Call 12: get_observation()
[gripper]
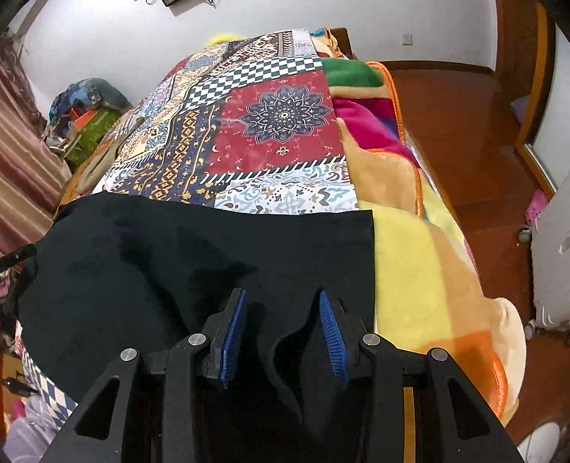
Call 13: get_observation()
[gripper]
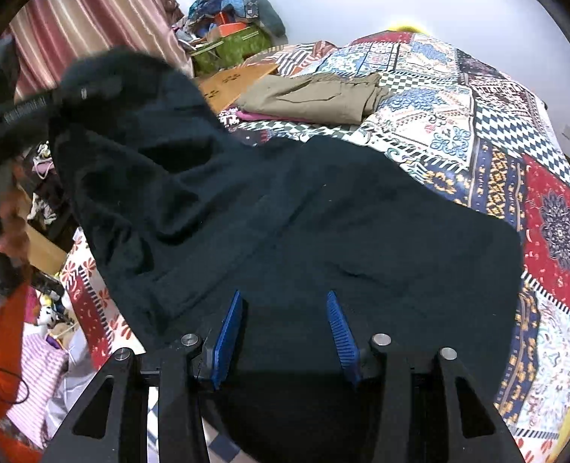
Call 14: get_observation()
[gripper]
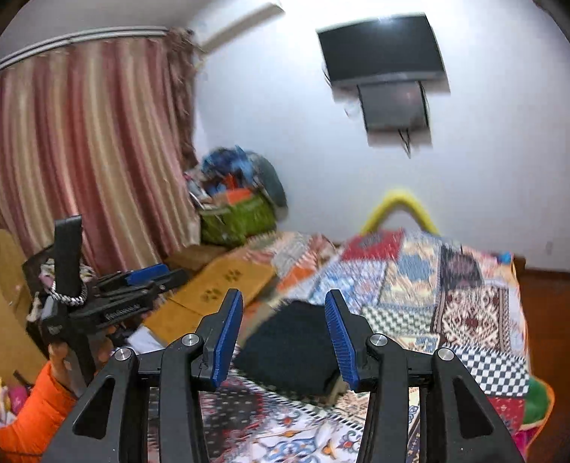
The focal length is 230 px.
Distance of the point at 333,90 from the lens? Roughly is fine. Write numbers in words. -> Fifty-two inches
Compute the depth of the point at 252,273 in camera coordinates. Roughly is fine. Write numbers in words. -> Thirty-nine inches
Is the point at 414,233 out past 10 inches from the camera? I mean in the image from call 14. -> Yes
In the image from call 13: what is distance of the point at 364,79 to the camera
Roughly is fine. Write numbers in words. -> Fourteen inches
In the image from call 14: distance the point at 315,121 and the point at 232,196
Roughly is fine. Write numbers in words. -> Thirty-one inches
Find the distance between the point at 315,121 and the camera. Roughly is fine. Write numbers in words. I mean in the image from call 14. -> Fifty-nine inches
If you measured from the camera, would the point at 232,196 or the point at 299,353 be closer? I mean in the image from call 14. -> The point at 299,353
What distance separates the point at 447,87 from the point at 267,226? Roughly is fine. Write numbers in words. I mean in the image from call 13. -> Sixteen inches
